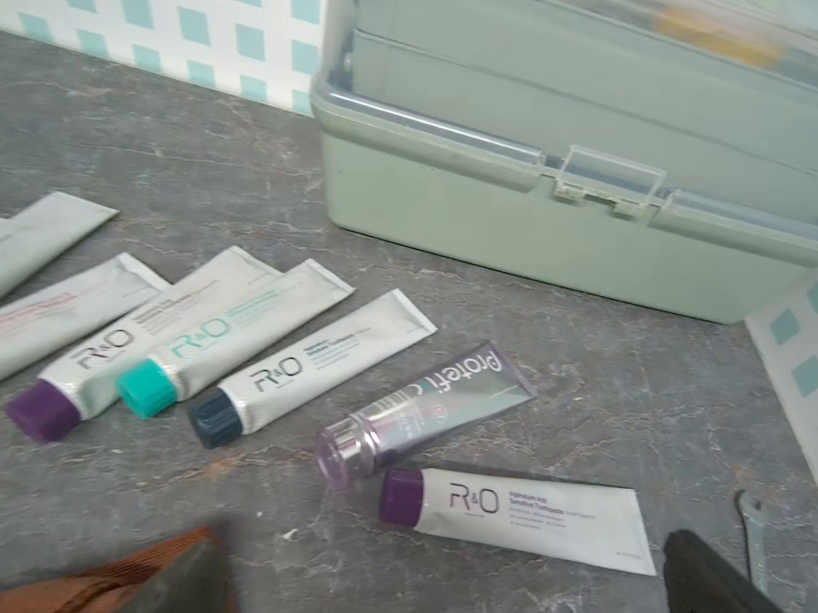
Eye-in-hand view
(1) How broad is the silver-purple tube near (472, 387)? Use cm.
Solution: 3.6cm
(2) Measure the straight-line distance from the silver-purple tube near (472, 387) to the white tube near (569, 522). Use cm.
Solution: 9.9cm
(3) Which is closer: the silver-purple tube near (472, 387), the white tube near (569, 522)?
Solution: the white tube
